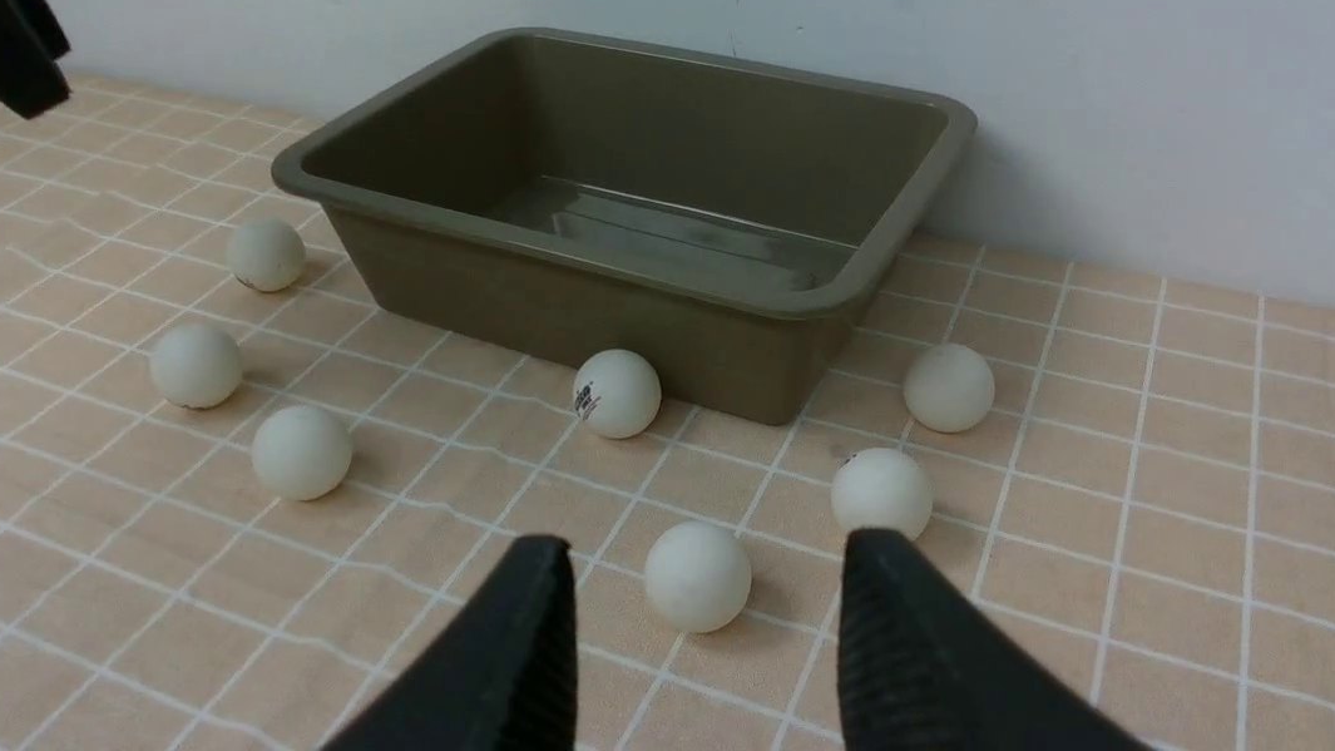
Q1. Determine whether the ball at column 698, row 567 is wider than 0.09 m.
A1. No

